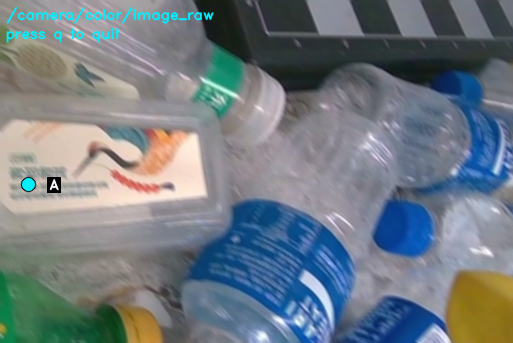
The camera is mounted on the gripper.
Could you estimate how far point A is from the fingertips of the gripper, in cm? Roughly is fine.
9
